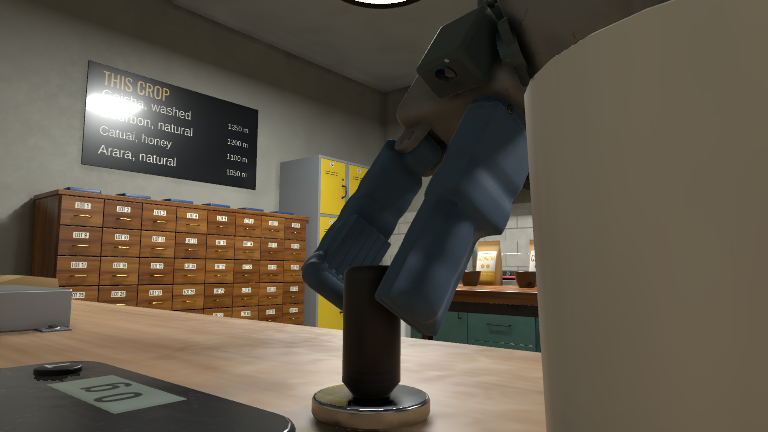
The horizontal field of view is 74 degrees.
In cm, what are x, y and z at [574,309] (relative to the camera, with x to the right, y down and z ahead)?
(3.1, 1.5, 8.4)

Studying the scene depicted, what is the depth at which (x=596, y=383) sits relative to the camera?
0.079m

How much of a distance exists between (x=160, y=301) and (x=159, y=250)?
286 mm

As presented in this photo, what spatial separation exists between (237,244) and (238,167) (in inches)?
28.09

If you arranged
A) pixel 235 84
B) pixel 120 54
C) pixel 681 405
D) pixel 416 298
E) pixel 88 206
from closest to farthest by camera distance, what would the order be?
pixel 681 405
pixel 416 298
pixel 88 206
pixel 120 54
pixel 235 84

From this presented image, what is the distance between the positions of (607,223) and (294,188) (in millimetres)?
3885

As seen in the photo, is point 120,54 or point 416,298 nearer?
point 416,298

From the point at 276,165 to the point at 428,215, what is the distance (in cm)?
391.2

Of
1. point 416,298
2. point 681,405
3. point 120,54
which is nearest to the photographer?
point 681,405

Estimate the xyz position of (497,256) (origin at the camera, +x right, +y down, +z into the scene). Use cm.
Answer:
(47.7, 17.0, 214.6)

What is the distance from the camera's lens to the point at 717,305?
0.213 feet

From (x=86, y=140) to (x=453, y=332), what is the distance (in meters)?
2.649

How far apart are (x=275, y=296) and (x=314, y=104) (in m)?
1.751

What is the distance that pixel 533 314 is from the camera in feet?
5.178

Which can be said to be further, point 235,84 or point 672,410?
point 235,84

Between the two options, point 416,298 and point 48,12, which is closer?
point 416,298

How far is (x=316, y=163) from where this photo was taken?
3.754 m

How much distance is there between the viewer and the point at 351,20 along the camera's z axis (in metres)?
3.640

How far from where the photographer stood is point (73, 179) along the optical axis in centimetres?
289.0

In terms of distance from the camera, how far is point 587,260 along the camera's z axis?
8.1cm

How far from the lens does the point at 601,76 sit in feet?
0.258

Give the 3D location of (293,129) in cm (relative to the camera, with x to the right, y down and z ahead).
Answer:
(-74.0, -70.7, 416.9)

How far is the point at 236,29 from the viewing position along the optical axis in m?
3.791
